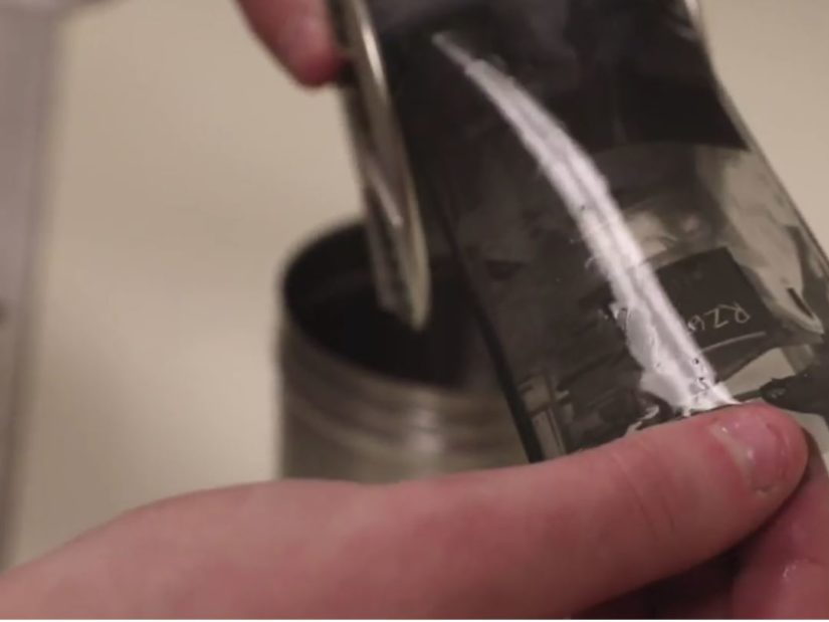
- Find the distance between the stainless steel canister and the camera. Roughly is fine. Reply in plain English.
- I'd estimate 14 inches.
